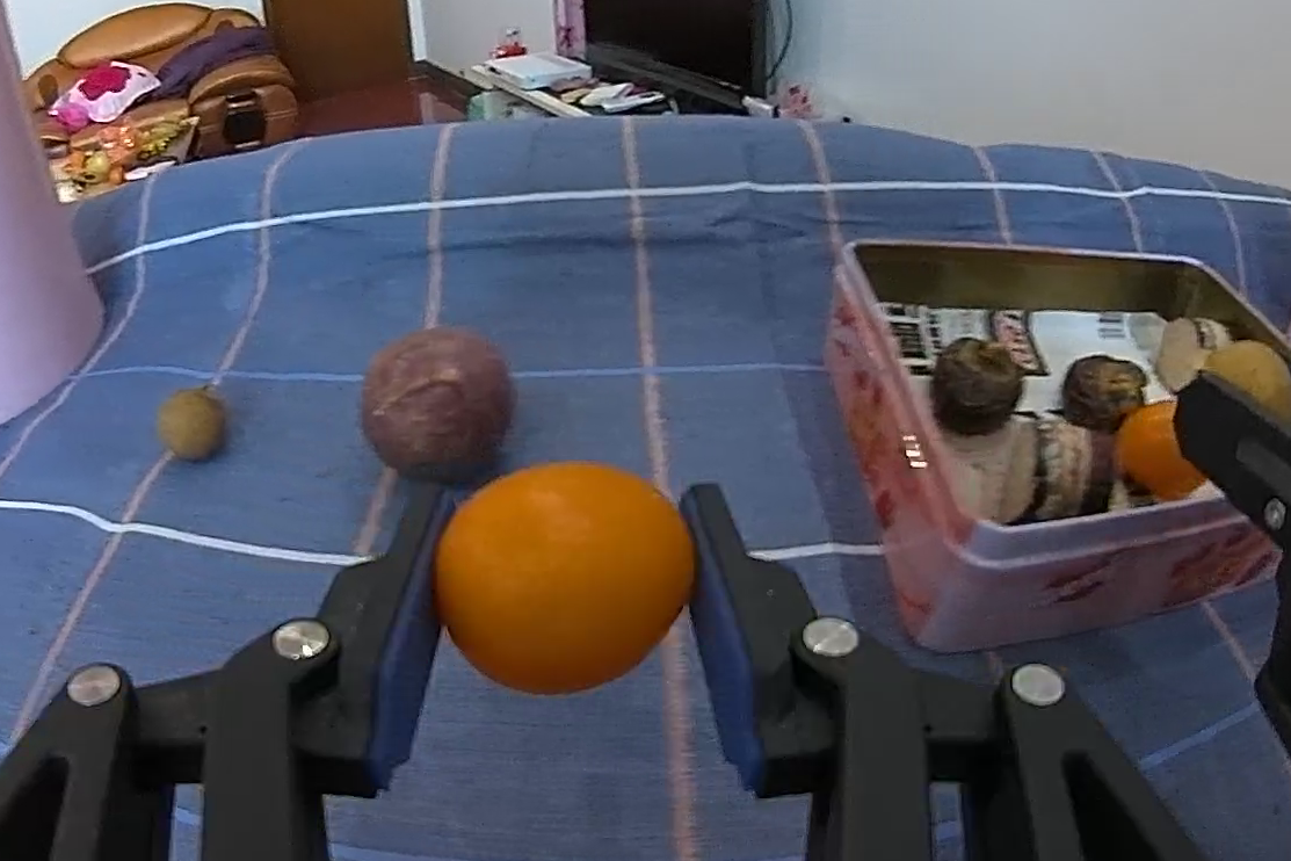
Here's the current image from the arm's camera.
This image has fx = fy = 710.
Suppose this picture is shown in a mirrored, selfie-style preview. Does the small brownish-yellow round fruit @ (x=189, y=424) appear on the right or left side of the orange @ (x=563, y=565)?
(1) right
(2) left
1
If the robot exchanged the positions of the small brownish-yellow round fruit @ (x=189, y=424) and the orange @ (x=563, y=565), would the small brownish-yellow round fruit @ (x=189, y=424) appear on the left or right of the orange @ (x=563, y=565)?
(1) left
(2) right
2
Would the small brownish-yellow round fruit @ (x=189, y=424) need a longer hook than the orange @ (x=563, y=565) to pull it in to the camera?
(1) yes
(2) no
1
